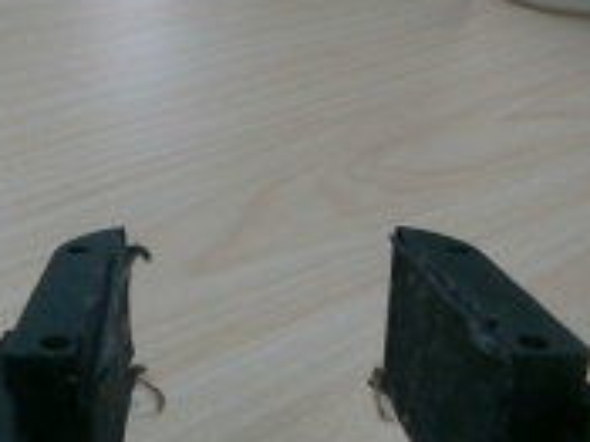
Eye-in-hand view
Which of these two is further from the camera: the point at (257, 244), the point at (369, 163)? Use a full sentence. Between the point at (257, 244) and the point at (369, 163), the object deeper in the scene is the point at (369, 163).
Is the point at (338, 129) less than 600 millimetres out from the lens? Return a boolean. true
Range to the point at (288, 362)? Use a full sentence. The z-distance from the camera to the point at (288, 362) is 184 millimetres.
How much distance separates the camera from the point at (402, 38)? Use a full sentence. From the viewpoint of this photo, the point at (402, 38) is 380 millimetres away.
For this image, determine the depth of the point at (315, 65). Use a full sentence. The distance from the camera to the point at (315, 65) is 342 millimetres.
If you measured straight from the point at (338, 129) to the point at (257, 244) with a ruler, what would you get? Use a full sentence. The vector from the point at (338, 129) to the point at (257, 244) has a length of 85 millimetres.
